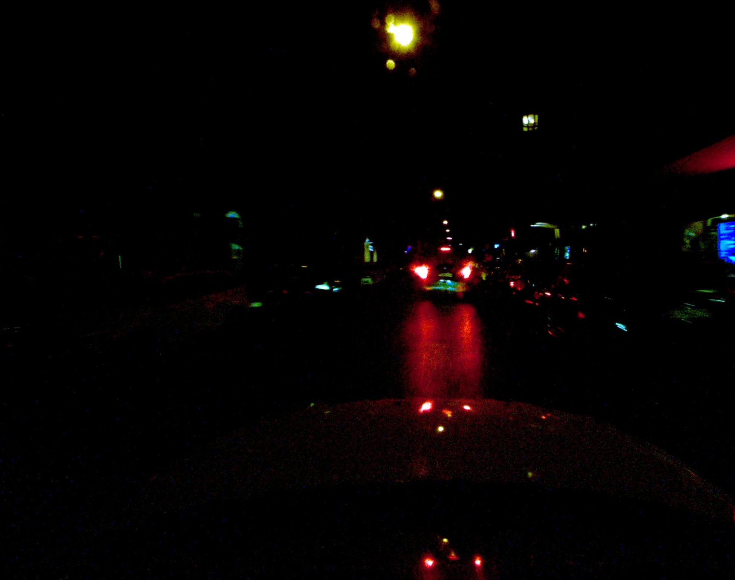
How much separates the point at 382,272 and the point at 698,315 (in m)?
20.5

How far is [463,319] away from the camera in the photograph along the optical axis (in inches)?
341

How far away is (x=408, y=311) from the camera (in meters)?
10.2

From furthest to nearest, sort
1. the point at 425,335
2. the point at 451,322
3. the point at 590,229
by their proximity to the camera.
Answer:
the point at 590,229 > the point at 451,322 > the point at 425,335

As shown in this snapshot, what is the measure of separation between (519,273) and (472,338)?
2758 millimetres

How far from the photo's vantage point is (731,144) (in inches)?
246

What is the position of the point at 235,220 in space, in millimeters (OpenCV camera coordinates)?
(-5108, -2782, 15231)

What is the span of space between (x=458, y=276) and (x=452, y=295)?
766mm

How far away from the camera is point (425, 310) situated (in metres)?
10.3

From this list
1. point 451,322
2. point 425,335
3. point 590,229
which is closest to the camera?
point 425,335

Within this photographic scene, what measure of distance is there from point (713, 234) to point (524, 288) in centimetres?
619

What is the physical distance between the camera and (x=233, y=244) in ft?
56.7

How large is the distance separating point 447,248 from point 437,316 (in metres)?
4.89

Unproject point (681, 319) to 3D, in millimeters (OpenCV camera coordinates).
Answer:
(3514, 339, 3634)

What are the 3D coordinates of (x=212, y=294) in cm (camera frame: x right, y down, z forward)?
(-296, 8, 766)

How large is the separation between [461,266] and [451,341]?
6.88m

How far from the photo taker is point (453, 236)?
1287 centimetres

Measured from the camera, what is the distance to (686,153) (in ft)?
22.9

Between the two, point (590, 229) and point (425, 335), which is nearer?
point (425, 335)

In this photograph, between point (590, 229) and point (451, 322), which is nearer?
point (451, 322)

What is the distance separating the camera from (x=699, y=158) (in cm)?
727

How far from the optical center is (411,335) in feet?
23.8
